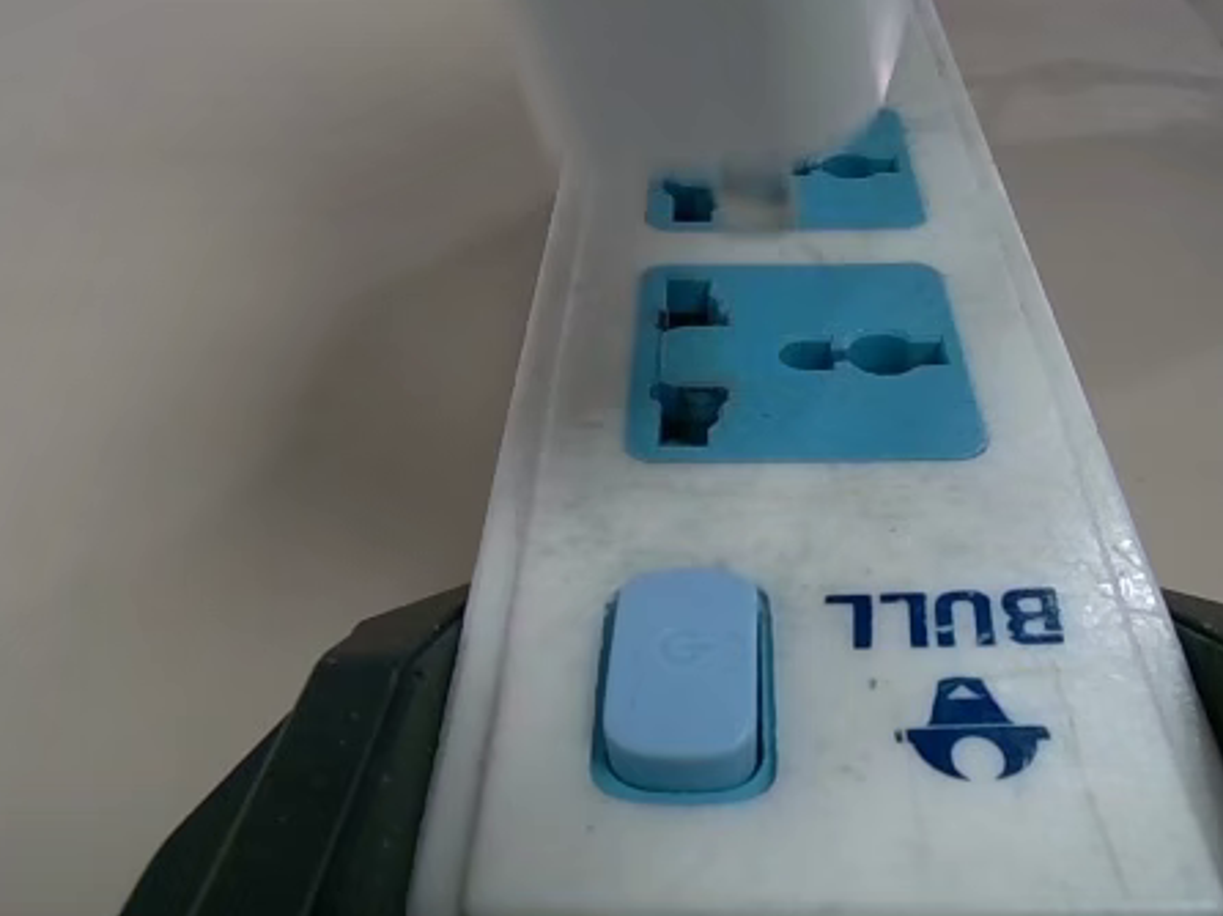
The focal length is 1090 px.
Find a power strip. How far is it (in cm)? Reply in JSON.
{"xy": [985, 868], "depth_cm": 7.1}
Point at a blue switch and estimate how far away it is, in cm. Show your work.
Position in the image: (686, 629)
Edge pixels: (601, 685), (769, 685)
Size in the image = 769 - 601 = 168 px
Physical size ≈ 1.2 cm
Distance = focal length × physical size / size in the image = 1090 × 1.2 / 168 = 7.8 cm
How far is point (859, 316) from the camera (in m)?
0.115
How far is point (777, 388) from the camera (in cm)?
10.7
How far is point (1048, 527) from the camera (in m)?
0.092
